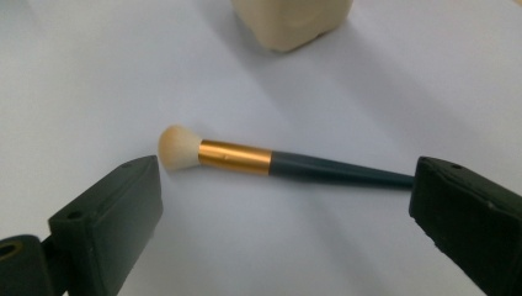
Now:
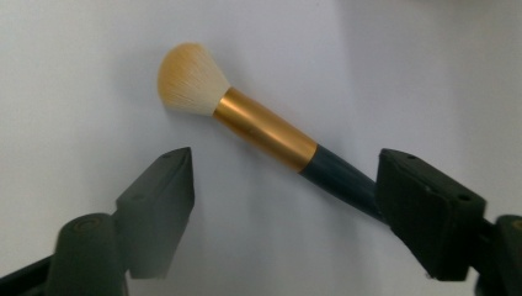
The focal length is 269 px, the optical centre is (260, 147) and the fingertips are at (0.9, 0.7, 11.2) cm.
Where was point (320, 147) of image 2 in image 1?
[276, 151]
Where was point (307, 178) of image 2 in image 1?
[276, 175]
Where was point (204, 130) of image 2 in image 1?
[198, 176]
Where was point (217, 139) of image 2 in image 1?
[209, 181]
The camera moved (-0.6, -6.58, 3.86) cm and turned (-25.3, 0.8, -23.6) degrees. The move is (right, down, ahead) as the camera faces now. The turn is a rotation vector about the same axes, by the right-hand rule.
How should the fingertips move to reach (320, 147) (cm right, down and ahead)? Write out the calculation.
Same point in image 1: (276, 151)
Lens distortion: small
Corrected for the turn = (276, 151) rotated by (25.3, -0.8, 23.6) degrees = (296, 35)
Shift in y = 35 - 147 = -112 px
Pixels from centre = 35 - 147 = -112 px
Depth = (focal length * move down - pixels from centre * move ahead) / shift = (269 * (-6.58) - (-112) * 3.86) / (-112) = (-1770.02 - (-432.32)) / (-112) = -1337.7 / (-112) = 11.9 cm
Right of the camera = (x - centre x) * depth / focal length = (320 - 260) * 11.9 / 269 = 2.7 cm
Down from the camera = (y - centre y) * depth / focal length = (147 - 147) * 11.9 / 269 = 0.0 cm
Offset = (right, down, depth) - fingertips = (2.7, 0.0, 11.9) - (0.9, 0.7, 11.2) = (1.8, -0.7, 0.7) cm
Would the fingertips close on that exact spot? maybe
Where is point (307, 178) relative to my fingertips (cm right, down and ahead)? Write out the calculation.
Same point in image 1: (276, 175)
Lens distortion: small
Corrected for the turn = (276, 175) rotated by (25.3, -0.8, 23.6) degrees = (285, 60)
Shift in y = 60 - 178 = -118 px
Pixels from centre = 60 - 147 = -87 px
Depth = (focal length * move down - pixels from centre * move ahead) / shift = (269 * (-6.58) - (-87) * 3.86) / (-118) = (-1770.02 - (-335.82)) / (-118) = -1434.2 / (-118) = 12.2 cm
Right of the camera = (x - centre x) * depth / focal length = (307 - 260) * 12.2 / 269 = 2.1 cm
Down from the camera = (y - centre y) * depth / focal length = (178 - 147) * 12.2 / 269 = 1.4 cm
Offset = (right, down, depth) - fingertips = (2.1, 1.4, 12.2) - (0.9, 0.7, 11.2) = (1.2, 0.7, 1.0) cm
Would the fingertips close on that exact spot? maybe
